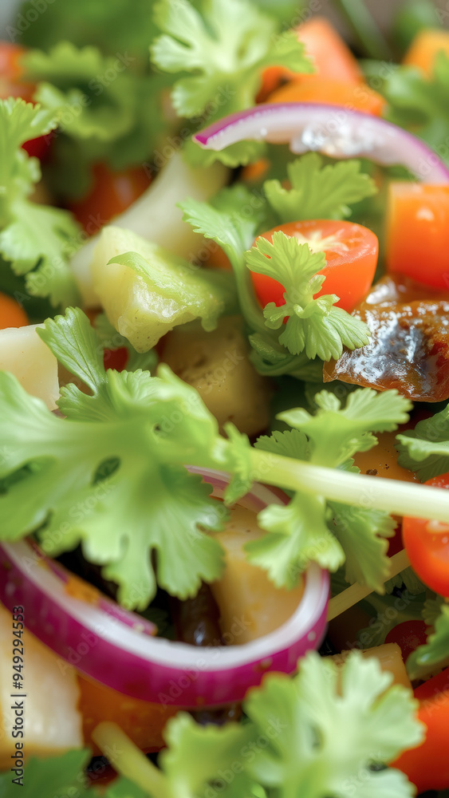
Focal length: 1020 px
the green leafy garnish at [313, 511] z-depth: 166 mm.
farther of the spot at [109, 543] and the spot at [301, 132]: The spot at [301, 132].
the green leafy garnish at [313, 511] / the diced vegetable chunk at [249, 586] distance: 18 mm.
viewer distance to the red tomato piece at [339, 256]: 188 mm.
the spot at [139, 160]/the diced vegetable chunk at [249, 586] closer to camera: The diced vegetable chunk at [249, 586].
